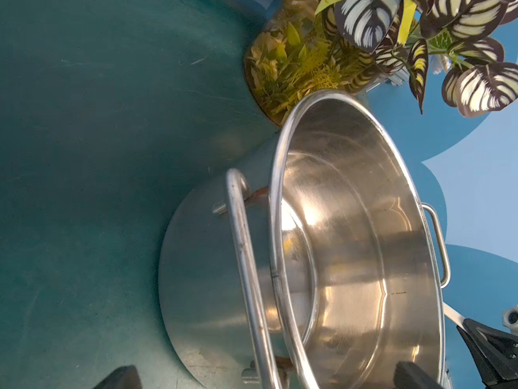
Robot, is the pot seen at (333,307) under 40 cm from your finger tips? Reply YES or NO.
YES
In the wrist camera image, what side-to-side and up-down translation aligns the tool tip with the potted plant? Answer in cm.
8.2 cm to the right and 12.3 cm up
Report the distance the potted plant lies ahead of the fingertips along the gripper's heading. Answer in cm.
approximately 20.6 cm
